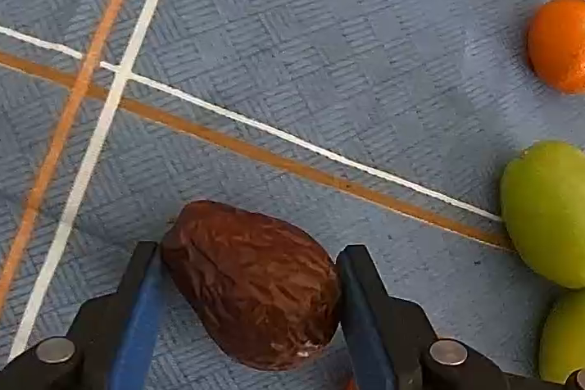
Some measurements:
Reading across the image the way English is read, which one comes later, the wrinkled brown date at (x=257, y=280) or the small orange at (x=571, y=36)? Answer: the small orange
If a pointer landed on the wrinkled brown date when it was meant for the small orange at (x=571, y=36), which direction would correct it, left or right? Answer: right
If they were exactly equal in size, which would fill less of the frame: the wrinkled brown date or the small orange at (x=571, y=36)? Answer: the small orange
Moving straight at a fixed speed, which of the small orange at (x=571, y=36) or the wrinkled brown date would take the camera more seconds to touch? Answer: the small orange
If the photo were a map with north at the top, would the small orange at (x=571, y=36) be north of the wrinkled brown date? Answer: yes
